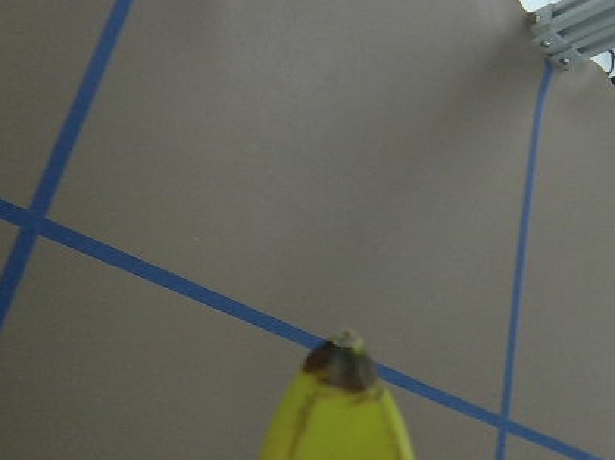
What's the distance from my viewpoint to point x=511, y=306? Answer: 573 mm
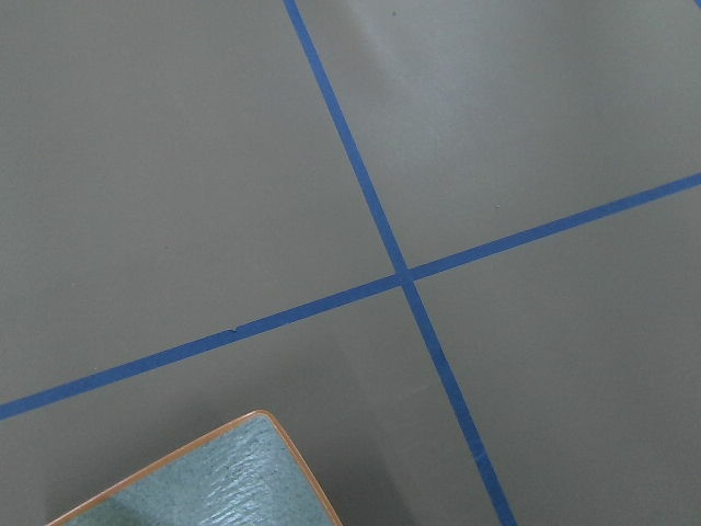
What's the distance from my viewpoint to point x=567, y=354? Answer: 378 mm
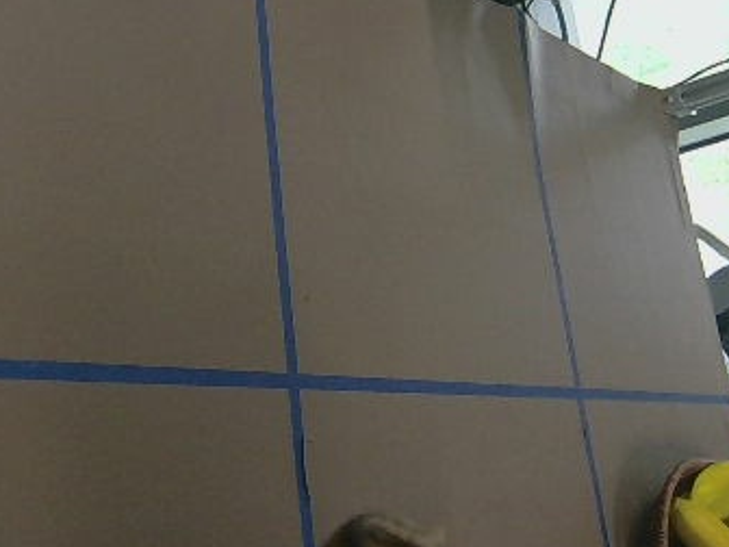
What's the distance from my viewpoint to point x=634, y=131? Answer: 1238 mm
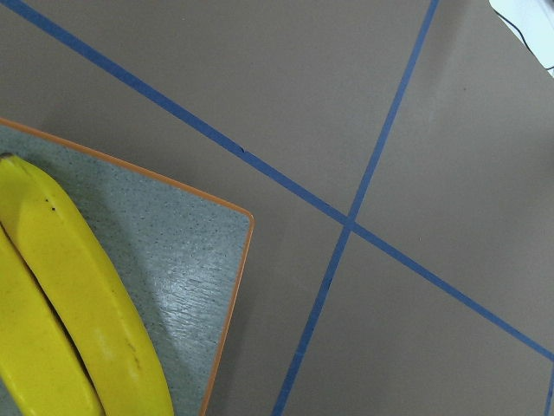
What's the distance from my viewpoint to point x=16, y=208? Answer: 215 mm
